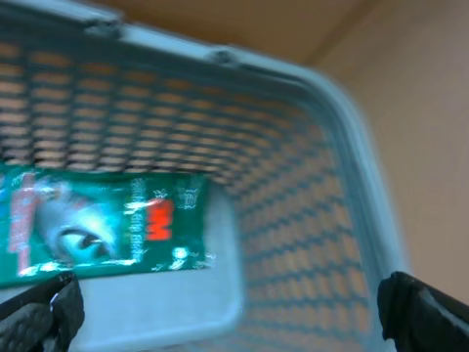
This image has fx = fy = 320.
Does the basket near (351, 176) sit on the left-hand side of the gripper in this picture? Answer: no
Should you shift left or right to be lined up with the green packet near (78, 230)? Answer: left
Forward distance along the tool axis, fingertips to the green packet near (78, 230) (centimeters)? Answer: 24.2 cm
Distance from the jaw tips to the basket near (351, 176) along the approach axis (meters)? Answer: 0.231 m
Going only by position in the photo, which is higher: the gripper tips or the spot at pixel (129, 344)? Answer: the gripper tips
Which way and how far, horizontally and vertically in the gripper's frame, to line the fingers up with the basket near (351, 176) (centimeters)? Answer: 12.3 cm to the right; 7.5 cm down
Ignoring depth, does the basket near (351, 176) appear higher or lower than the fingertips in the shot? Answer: higher
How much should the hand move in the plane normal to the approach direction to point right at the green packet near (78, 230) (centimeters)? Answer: 18.8 cm to the left; 15.3 cm down
